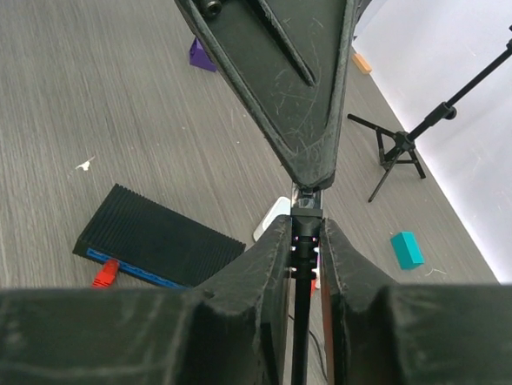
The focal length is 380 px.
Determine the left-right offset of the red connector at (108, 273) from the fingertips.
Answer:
Left by 17 cm
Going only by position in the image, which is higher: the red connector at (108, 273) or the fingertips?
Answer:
The fingertips
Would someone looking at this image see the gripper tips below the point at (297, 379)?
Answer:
No
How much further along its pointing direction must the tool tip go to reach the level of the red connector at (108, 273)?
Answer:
6 cm
